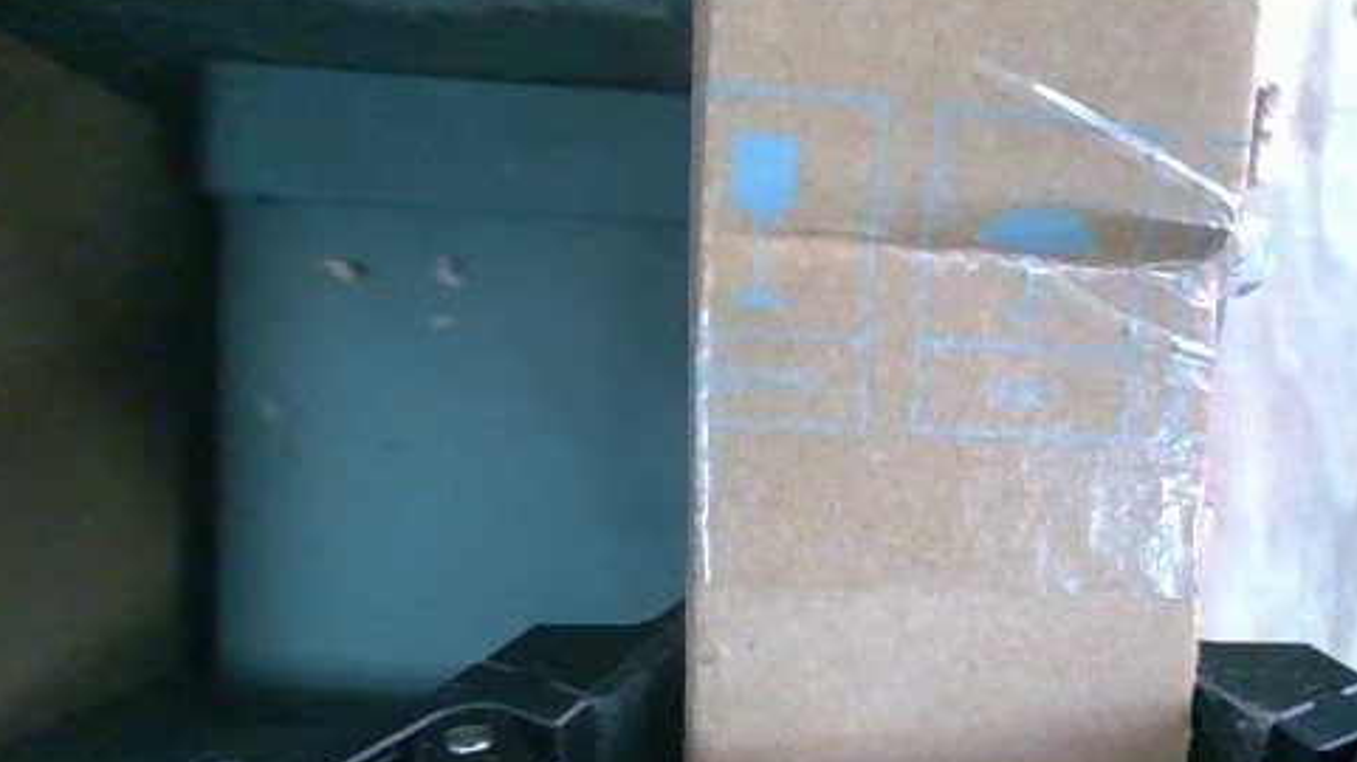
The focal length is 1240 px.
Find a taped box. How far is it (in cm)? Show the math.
Location: (974, 9)
Edges: (698, 479), (1200, 484)
Size in pixels = sqrt((1200 - 698)^2 + (484 - 479)^2) = 502 px
True size ≈ 5.0 cm
Depth = focal length * true size / size in pixels = 1240 * 5.0 / 502 = 12.4 cm
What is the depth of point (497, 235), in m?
0.39
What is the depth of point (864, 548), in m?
0.12
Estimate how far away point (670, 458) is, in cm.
39.8
